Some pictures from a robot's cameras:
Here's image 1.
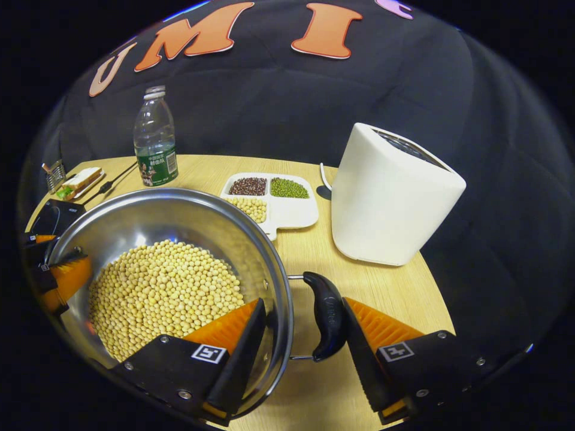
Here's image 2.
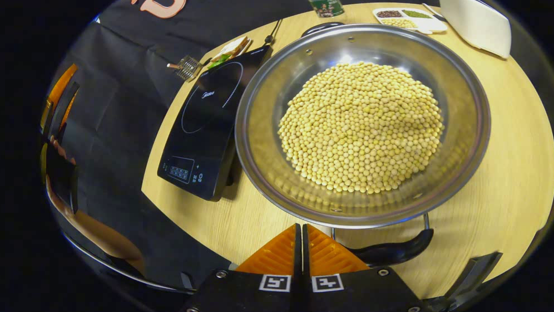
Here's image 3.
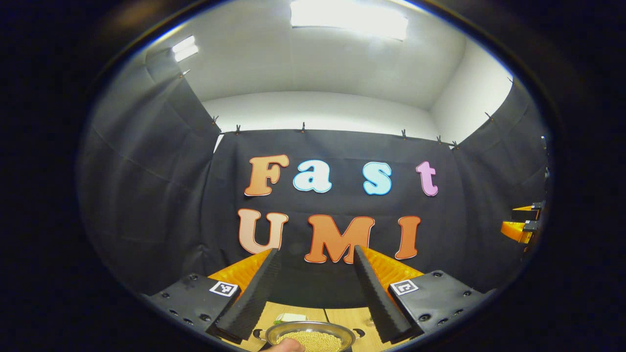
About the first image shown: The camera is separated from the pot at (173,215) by 18.6 centimeters.
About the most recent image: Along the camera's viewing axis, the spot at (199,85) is 188.2 centimeters out.
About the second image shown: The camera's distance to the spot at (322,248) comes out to 9.6 centimeters.
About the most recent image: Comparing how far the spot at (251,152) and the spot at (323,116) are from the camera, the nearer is the spot at (251,152).
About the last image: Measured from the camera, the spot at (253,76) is 203.6 centimeters away.
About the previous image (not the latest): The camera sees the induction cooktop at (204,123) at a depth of 28.7 centimeters.
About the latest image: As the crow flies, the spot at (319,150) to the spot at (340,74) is 207.3 centimeters.
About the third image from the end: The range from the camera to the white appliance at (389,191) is 16.7 centimeters.
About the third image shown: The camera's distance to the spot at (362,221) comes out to 75.0 centimeters.
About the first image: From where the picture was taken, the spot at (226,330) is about 8.8 centimeters away.
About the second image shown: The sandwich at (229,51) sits 40.5 centimeters from the camera.
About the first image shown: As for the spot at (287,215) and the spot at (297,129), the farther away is the spot at (297,129).
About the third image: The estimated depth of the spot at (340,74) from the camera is 205.4 centimeters.
